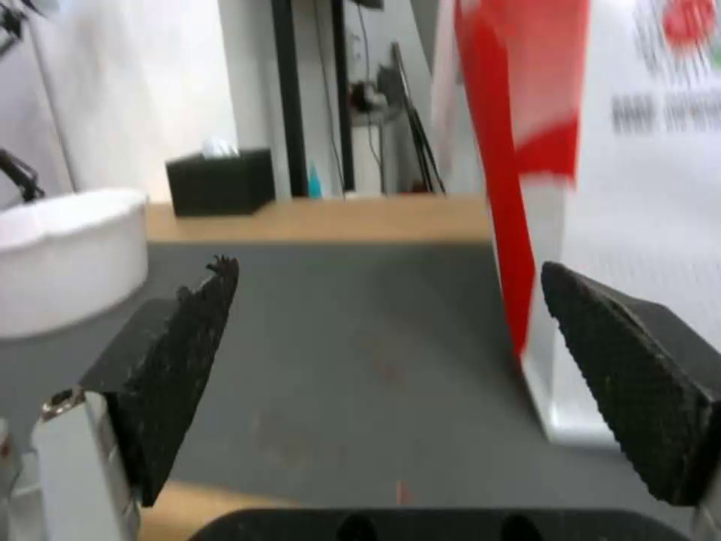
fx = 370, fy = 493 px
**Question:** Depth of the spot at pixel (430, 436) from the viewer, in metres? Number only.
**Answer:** 0.284

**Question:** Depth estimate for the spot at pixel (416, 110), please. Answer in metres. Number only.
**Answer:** 2.814

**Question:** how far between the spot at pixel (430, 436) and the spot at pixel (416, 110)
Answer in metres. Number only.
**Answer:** 2.747

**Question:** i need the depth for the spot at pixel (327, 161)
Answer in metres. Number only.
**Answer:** 1.495

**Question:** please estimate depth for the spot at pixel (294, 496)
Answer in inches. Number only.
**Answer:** 10.1

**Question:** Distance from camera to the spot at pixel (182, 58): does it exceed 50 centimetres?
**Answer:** yes

